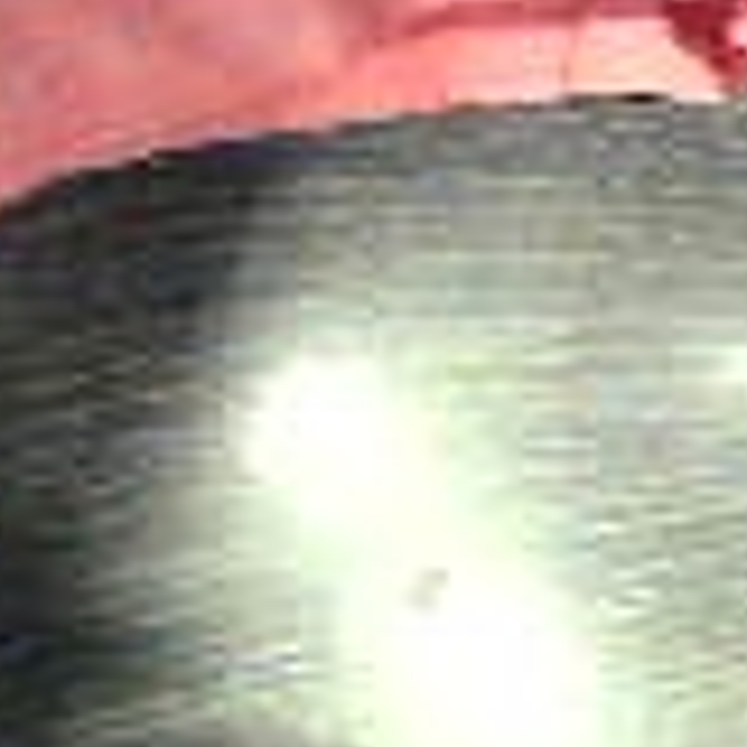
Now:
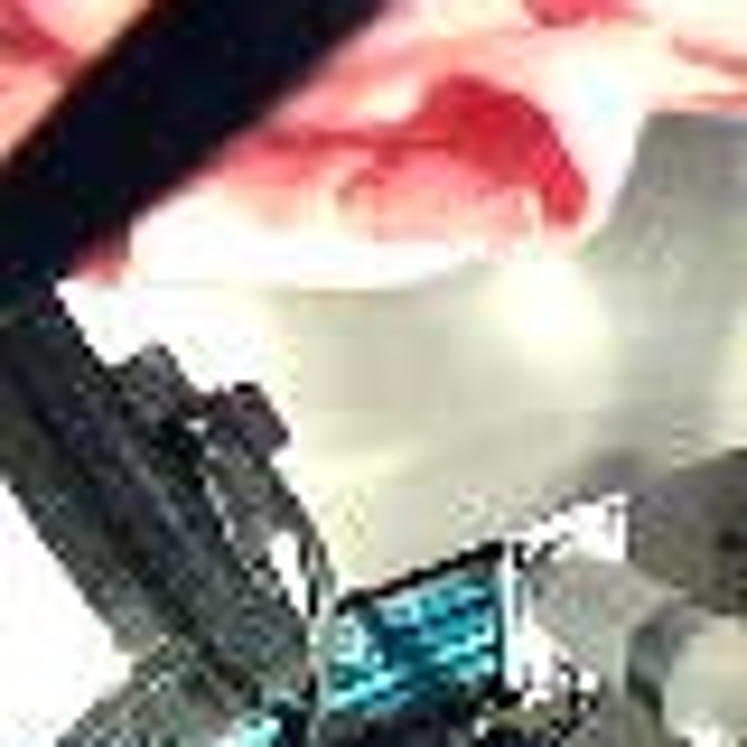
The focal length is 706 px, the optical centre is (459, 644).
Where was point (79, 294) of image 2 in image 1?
[373, 619]
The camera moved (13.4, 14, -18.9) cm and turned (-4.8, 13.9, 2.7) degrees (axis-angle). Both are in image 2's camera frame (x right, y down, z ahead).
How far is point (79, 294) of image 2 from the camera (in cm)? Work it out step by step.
Match in image 1: (373, 619)
Lens distortion: too large to triangulate
Estimated depth ≈ 25.6 cm
